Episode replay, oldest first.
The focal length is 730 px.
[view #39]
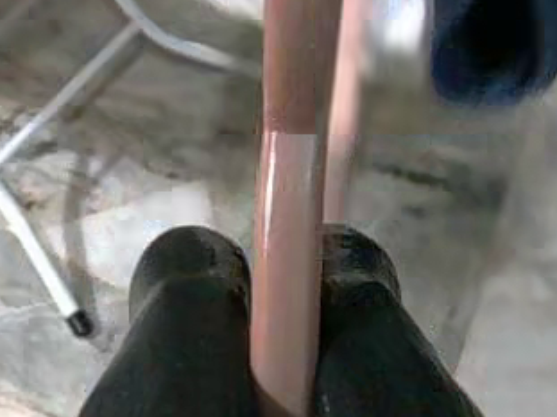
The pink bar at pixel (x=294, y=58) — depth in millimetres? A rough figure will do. 67 mm
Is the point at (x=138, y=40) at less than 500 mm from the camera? no
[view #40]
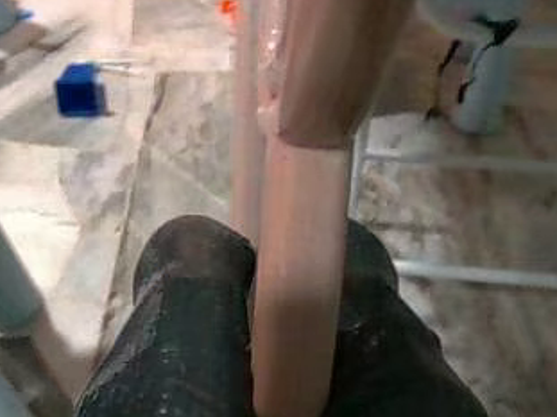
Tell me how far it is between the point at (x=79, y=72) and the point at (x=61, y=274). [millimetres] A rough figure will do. 423 mm
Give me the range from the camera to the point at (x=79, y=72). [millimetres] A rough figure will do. 1279 mm
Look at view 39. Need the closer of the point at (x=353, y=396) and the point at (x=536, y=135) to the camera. the point at (x=353, y=396)
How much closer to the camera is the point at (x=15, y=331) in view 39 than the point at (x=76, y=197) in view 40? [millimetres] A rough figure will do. 243 mm
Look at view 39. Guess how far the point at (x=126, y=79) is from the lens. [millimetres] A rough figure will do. 1157 mm
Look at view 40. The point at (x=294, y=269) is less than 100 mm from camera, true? yes
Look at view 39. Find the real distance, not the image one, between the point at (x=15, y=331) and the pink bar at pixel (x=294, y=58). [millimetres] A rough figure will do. 920 mm
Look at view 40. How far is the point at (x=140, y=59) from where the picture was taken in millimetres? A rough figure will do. 1411 mm
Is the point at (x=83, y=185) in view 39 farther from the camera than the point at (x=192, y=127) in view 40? no
